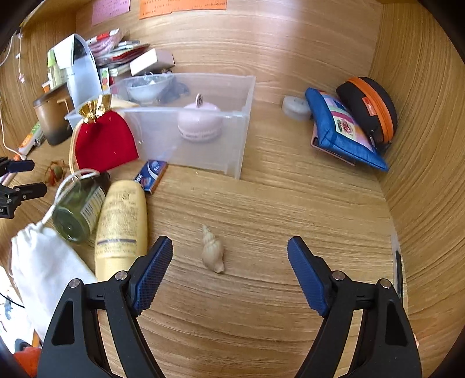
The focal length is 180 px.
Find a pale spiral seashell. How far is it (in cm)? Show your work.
Location: (212, 251)
Opposite edges: (202, 249), (224, 248)
Span in the image = √((224 - 202)² + (249 - 248)²) = 22 px
Real span ≈ 1.7 cm
Distance = focal length · real span / span in the image = 180 · 1.7 / 22 = 13.9 cm
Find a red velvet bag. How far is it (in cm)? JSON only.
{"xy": [105, 139], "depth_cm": 15.4}
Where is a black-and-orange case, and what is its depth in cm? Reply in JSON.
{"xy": [369, 107], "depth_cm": 17.6}
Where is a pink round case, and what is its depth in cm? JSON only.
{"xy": [200, 122], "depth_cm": 15.3}
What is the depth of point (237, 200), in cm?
18.0
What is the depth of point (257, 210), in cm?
17.4
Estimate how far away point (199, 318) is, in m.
0.107
